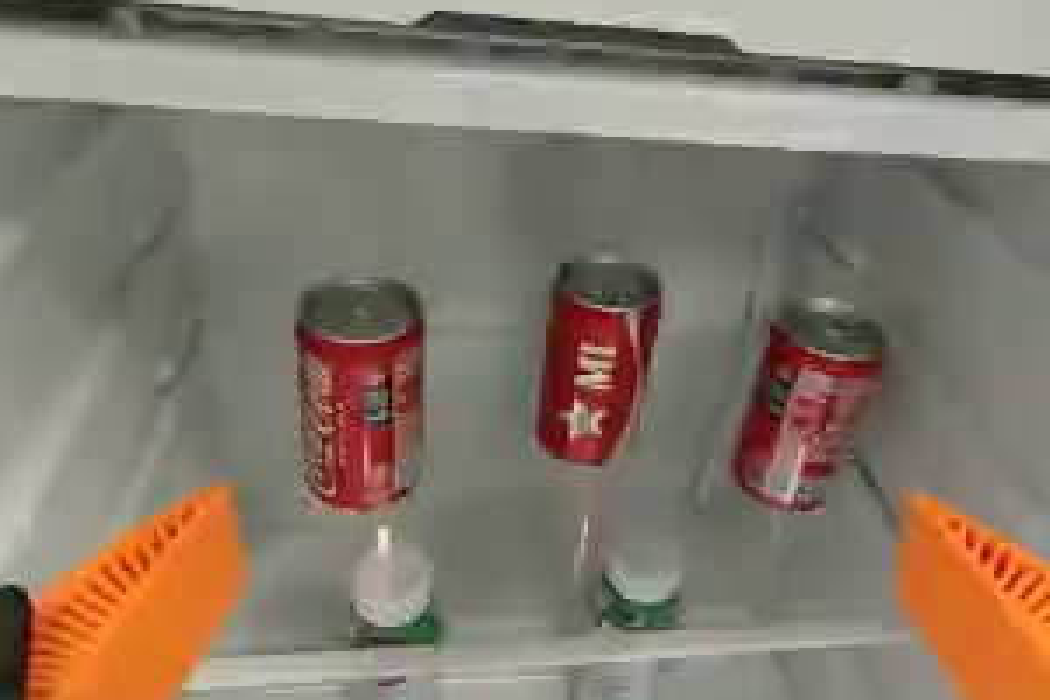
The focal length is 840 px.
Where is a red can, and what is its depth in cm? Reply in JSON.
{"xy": [355, 323], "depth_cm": 36.6}
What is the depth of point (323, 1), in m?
0.195
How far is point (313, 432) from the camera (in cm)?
38.8
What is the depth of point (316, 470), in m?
0.400
